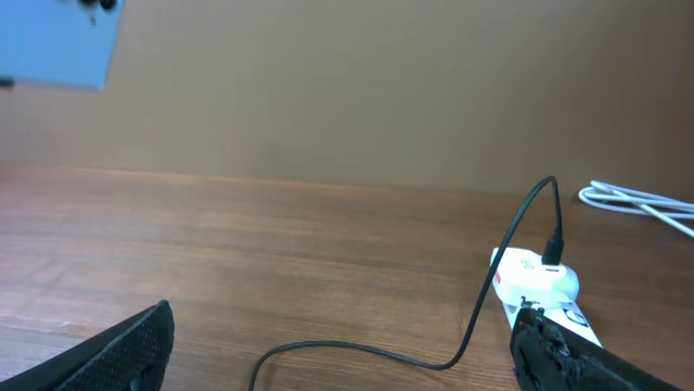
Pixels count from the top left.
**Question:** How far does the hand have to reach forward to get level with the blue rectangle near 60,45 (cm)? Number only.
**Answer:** 14.8

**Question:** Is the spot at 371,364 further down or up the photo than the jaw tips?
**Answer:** down

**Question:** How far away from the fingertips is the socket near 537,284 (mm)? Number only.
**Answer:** 287

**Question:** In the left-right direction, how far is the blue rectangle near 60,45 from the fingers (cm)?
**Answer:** left 16.6

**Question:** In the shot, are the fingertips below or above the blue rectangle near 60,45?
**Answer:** below

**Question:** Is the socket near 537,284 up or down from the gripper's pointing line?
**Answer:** down

